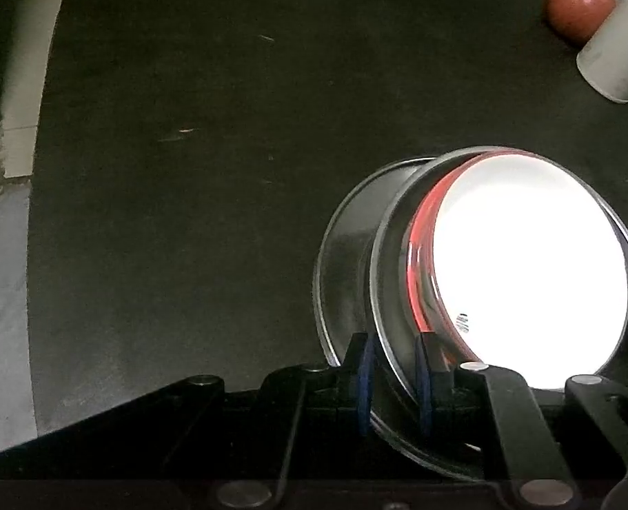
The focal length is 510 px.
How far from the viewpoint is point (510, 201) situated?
17.7 centimetres

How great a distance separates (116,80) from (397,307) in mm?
220

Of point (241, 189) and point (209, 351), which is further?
point (241, 189)

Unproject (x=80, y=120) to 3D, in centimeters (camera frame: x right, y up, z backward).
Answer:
(-13.2, 7.1, -26.1)

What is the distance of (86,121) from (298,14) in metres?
0.172

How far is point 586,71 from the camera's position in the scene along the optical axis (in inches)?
15.53

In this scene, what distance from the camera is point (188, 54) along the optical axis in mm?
300

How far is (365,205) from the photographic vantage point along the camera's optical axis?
0.233 m

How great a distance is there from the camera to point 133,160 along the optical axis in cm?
25.7

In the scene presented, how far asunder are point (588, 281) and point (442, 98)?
0.199 meters

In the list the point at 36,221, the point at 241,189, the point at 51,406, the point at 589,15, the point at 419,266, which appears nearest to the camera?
the point at 419,266

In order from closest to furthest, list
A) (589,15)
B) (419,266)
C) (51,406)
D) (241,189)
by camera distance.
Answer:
(419,266)
(51,406)
(241,189)
(589,15)

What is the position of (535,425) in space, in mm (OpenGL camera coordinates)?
(35, -29, -76)

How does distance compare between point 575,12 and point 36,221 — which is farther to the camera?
point 575,12

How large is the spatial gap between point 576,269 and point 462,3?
12.91 inches

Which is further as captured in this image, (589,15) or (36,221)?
(589,15)

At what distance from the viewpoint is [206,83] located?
29.2 cm

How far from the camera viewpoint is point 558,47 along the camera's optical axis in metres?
0.416

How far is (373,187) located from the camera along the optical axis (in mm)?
239

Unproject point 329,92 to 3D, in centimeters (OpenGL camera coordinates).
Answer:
(0.8, 10.1, -31.1)

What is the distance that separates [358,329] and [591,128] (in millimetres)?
293

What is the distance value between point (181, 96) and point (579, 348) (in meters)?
0.243

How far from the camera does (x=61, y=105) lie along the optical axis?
26.2 centimetres
